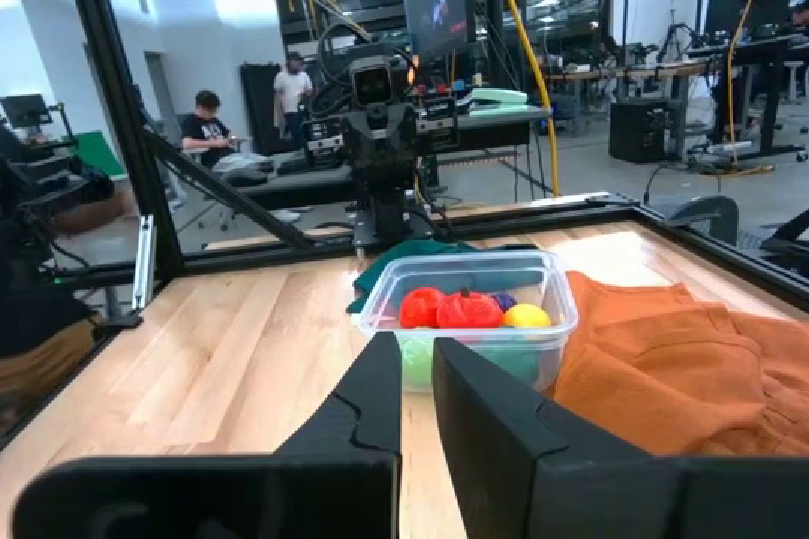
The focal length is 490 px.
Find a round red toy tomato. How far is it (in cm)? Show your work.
Pixel: (420, 304)
Endpoints: (401, 303), (437, 314)
Size in pixels = sqrt((437 - 401)^2 + (314 - 303)^2) = 38 px
True size ≈ 3.3 cm
Depth = focal length * true size / size in pixels = 490 * 3.3 / 38 = 42.6 cm
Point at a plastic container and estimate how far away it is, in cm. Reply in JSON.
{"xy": [523, 274], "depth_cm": 50.4}
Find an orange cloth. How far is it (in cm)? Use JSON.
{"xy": [700, 379], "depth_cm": 31.6}
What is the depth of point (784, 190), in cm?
318.3
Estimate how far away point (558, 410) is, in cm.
7.3
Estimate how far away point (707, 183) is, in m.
3.469
